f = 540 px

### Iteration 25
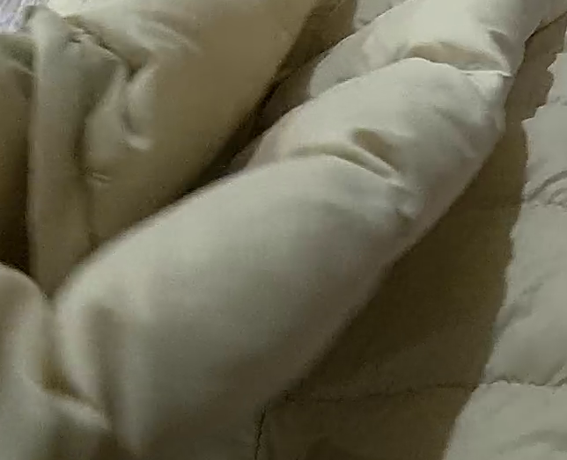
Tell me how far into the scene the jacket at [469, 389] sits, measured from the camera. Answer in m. 0.10
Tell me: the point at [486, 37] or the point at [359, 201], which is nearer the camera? point at [359, 201]
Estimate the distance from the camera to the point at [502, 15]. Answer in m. 0.11
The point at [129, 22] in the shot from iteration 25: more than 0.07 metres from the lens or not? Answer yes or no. yes
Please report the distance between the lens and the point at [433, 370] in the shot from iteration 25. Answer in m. 0.10

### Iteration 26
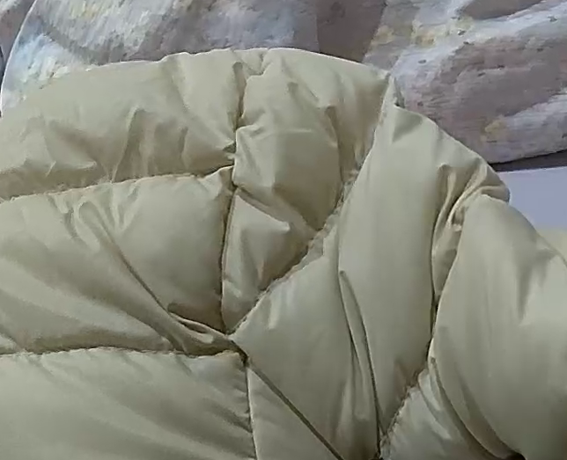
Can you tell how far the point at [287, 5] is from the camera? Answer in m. 0.28
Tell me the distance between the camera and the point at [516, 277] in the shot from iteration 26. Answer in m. 0.09
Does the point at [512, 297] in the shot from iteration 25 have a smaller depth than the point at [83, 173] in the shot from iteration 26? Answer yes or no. yes
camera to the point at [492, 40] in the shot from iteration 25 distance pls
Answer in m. 0.11
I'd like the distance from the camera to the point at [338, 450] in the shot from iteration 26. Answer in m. 0.11
